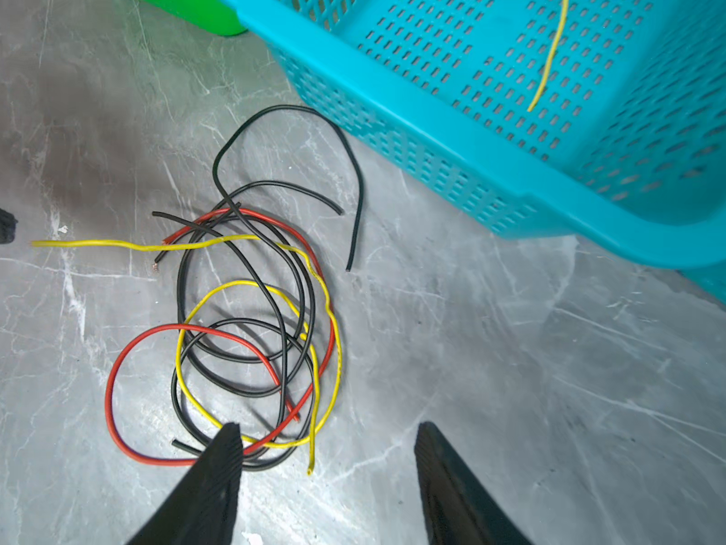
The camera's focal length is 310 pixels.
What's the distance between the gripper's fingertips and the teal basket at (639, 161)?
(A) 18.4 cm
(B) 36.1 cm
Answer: A
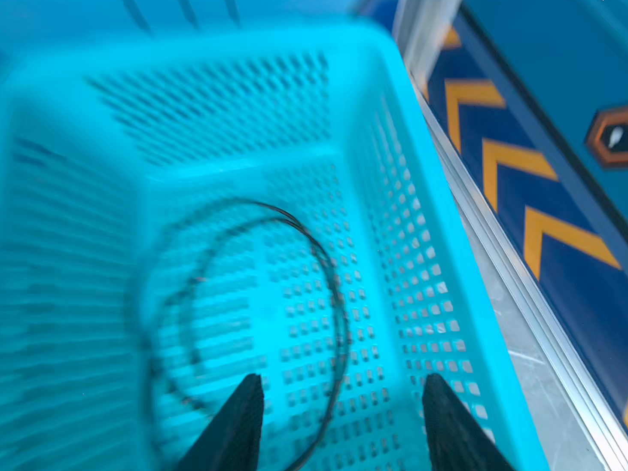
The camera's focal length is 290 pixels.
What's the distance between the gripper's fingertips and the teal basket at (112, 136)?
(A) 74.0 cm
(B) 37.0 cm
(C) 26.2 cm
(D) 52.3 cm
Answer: C
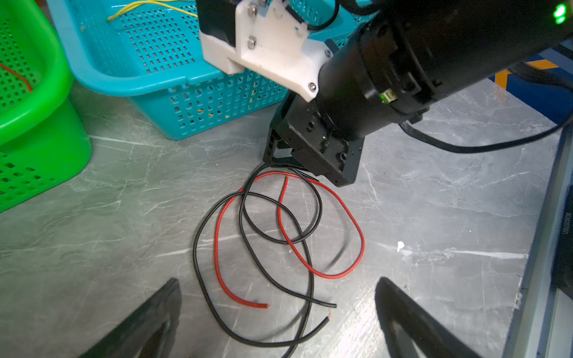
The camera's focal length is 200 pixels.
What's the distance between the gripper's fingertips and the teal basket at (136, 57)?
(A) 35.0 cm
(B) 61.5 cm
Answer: A
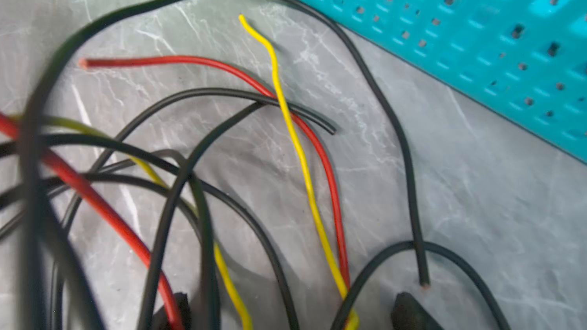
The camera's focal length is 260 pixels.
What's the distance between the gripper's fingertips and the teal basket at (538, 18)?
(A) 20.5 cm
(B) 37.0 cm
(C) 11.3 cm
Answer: C
